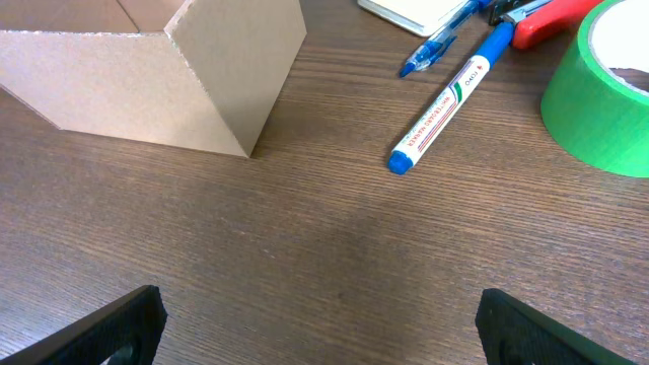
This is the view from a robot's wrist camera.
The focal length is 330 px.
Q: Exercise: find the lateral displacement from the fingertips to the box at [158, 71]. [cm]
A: Left by 8.6 centimeters
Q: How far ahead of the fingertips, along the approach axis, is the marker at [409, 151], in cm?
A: 11.3 centimeters
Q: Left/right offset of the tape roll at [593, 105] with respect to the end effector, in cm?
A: Right by 13.7 centimeters
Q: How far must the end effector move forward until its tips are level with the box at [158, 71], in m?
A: 0.108 meters
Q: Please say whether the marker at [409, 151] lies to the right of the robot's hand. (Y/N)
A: Y
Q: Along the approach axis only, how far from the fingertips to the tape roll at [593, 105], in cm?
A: 9.4 centimeters
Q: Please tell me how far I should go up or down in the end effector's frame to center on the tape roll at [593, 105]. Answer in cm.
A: Up by 3.8 centimeters
